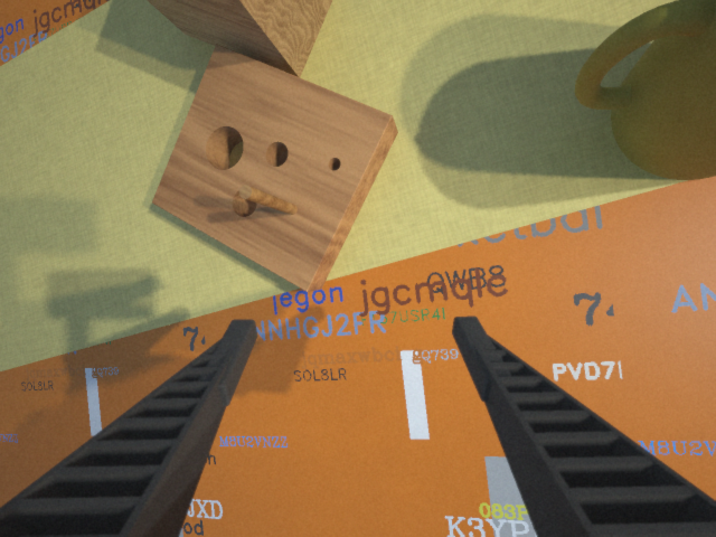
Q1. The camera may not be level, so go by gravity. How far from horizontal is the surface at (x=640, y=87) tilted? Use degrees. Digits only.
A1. 86

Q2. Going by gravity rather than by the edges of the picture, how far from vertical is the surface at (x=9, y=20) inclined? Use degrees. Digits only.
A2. 90

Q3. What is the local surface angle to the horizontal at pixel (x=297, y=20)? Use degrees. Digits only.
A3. 90

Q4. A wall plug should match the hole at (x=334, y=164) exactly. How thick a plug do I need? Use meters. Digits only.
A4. 0.008

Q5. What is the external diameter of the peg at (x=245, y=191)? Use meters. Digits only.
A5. 0.007

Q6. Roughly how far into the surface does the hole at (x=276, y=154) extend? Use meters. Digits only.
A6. 0.016

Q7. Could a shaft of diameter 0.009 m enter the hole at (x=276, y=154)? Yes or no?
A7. Yes

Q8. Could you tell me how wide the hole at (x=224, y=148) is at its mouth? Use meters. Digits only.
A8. 0.028

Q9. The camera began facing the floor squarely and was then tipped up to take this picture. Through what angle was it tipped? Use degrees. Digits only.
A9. 15

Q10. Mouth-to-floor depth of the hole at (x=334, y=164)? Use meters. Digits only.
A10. 0.011

